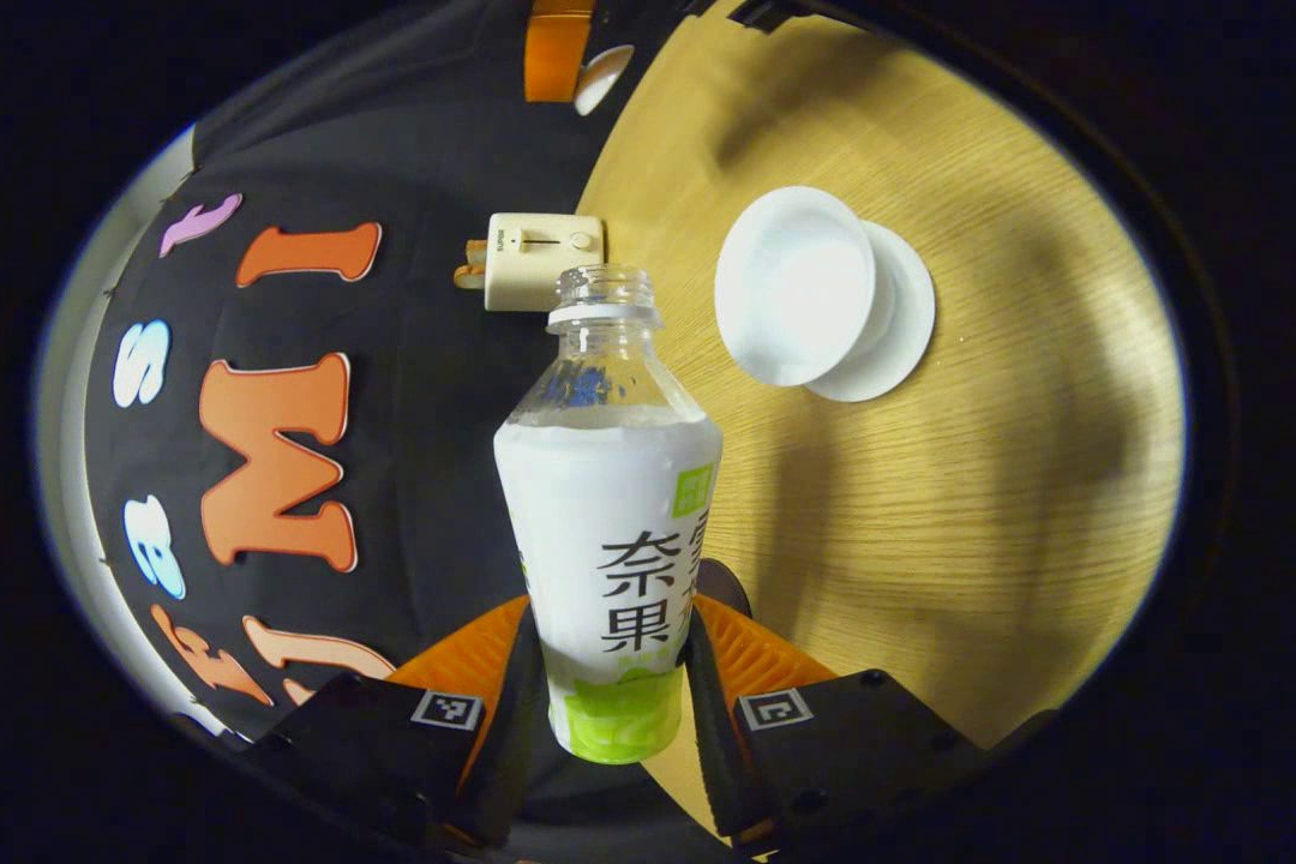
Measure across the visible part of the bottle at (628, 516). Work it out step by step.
Real size ≈ 4.9 cm
Endpoints: (506, 497), (705, 529)
Apparent size = √((705 − 506)² + (529 − 497)²) = 202 px
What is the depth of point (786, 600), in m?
0.19
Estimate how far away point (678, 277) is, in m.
0.31
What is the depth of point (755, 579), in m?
0.21
